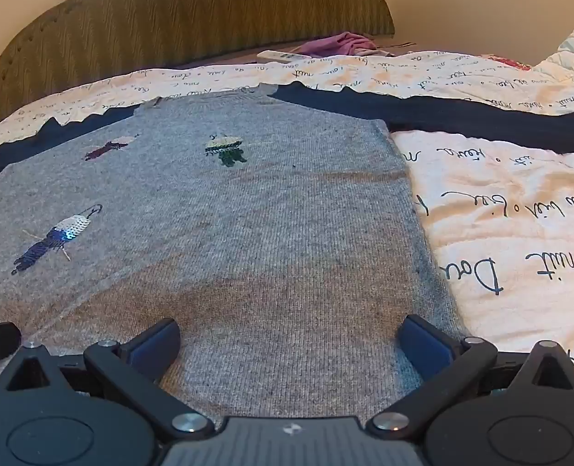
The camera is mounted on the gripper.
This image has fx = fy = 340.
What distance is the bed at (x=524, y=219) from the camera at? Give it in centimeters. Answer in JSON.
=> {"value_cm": 18.6}
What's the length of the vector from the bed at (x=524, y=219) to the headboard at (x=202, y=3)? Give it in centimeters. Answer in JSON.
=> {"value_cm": 123.4}
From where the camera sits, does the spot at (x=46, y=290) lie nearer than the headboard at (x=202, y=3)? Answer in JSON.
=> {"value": true}
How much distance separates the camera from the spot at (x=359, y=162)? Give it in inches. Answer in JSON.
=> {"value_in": 9.7}
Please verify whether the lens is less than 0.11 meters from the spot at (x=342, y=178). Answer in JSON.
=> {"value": false}
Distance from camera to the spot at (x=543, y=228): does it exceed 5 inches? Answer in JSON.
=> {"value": true}
